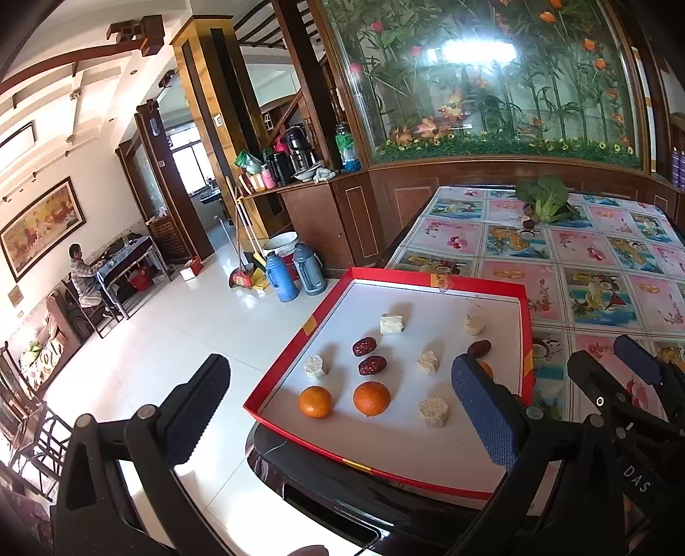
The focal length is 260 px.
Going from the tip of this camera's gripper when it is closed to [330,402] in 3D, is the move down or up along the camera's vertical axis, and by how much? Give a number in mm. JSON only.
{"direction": "down", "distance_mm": 77}

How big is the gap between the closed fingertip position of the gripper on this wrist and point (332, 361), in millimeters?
165

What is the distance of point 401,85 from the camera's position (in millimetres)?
1090

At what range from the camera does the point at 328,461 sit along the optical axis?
0.629 ft

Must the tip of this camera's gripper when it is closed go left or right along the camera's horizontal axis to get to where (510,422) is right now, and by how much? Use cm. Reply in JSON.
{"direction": "right", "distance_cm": 5.1}

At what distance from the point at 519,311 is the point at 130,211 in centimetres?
502.2

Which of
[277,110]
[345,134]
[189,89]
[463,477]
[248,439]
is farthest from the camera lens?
[277,110]

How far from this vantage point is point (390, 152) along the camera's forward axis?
1358mm

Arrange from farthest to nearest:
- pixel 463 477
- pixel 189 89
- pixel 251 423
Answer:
pixel 189 89 → pixel 251 423 → pixel 463 477

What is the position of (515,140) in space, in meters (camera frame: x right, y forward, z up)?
(0.902, 0.979, 0.727)

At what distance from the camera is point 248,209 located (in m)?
1.956

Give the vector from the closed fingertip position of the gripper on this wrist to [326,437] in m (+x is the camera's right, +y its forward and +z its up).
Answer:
(-0.011, 0.081, -0.108)

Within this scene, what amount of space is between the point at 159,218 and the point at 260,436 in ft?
13.199

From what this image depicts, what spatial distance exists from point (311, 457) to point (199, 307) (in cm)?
227.4

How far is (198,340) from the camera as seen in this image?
1698 millimetres

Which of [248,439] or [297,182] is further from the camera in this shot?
[297,182]

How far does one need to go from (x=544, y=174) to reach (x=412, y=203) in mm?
779

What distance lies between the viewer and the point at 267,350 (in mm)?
1448

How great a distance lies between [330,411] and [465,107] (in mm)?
1435

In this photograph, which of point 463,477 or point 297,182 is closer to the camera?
point 463,477

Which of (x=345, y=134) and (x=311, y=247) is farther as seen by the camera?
(x=311, y=247)

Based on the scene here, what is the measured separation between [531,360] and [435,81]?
4.595ft

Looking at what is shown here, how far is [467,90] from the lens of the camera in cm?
94.7

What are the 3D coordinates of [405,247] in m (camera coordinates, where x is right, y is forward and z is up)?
(0.118, 0.462, 0.061)

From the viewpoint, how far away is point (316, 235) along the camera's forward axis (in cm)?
171.5

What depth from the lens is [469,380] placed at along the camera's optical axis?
3.35 inches

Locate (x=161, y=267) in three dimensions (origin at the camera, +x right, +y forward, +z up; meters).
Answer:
(-2.378, 2.939, 0.187)
